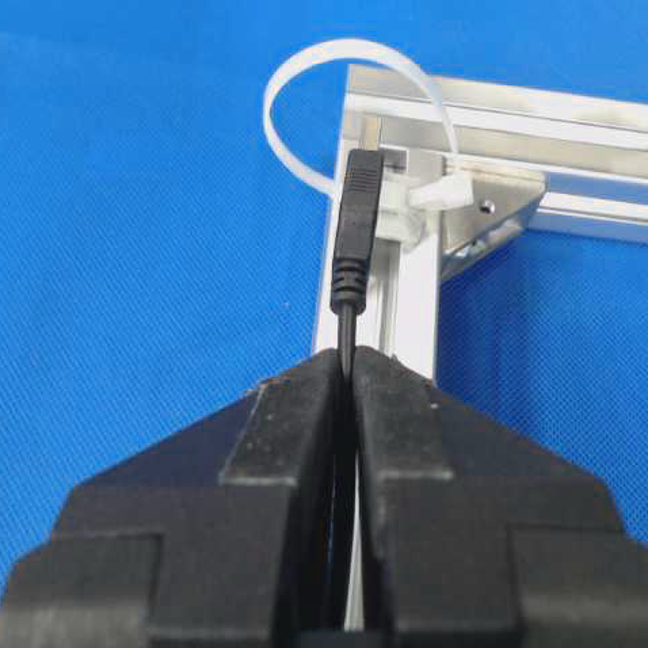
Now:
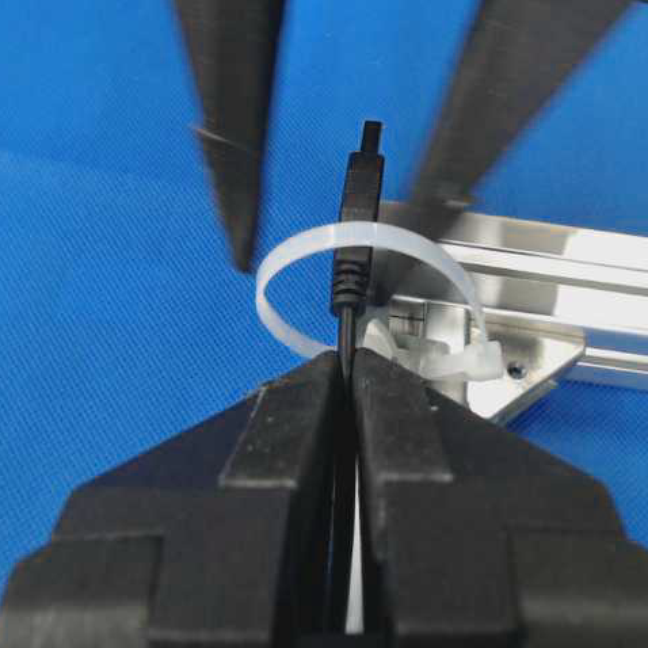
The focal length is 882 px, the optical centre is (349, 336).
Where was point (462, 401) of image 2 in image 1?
[436, 230]
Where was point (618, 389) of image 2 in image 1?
[581, 240]
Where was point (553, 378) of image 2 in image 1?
[519, 221]
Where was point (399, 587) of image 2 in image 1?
on the gripper
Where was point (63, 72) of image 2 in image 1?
out of view
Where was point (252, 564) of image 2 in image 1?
on the gripper
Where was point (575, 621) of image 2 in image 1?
on the gripper
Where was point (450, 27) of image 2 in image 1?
out of view
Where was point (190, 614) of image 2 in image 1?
on the gripper
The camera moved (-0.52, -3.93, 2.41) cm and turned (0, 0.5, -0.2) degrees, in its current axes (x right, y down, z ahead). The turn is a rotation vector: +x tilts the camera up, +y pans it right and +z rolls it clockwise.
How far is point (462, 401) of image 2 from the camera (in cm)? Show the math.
Same point in image 1: (436, 230)
Lens distortion: small
Without the rotation = (436, 230) rotated by (0, -0.5, 0.2) degrees = (429, 230)
Disparity in y = 230 − 401 = -171 px
Pixels from centre = 230 − 336 = -106 px
Depth = (focal length × move down − pixels from centre × move ahead) / disparity = (882 × (-3.93) − (-106) × 2.41) / (-171) = (-3466.26 − (-255.46)) / (-171) = -3210.8 / (-171) = 18.8 cm
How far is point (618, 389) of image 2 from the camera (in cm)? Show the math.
Same point in image 1: (581, 240)
Lens distortion: small
Without the rotation = (581, 240) rotated by (0, -0.5, 0.2) degrees = (573, 241)
Disparity in y = 241 − 389 = -148 px
Pixels from centre = 241 − 336 = -95 px
Depth = (focal length × move down − pixels from centre × move ahead) / disparity = (882 × (-3.93) − (-95) × 2.41) / (-148) = (-3466.26 − (-228.95)) / (-148) = -3237.31 / (-148) = 21.9 cm
